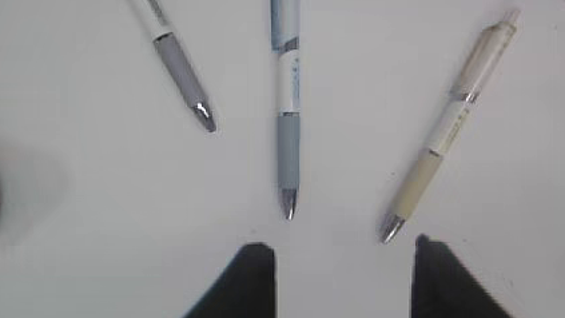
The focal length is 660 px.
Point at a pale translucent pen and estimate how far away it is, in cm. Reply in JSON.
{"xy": [494, 39], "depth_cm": 36.0}
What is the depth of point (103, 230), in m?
0.34
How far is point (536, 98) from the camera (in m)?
0.37
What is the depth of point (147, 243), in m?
0.34
